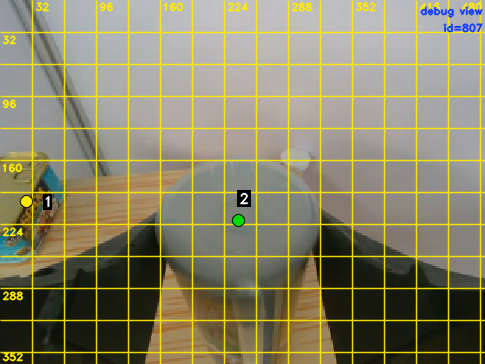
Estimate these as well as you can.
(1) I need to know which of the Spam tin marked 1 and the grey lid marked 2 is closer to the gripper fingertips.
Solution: The grey lid.
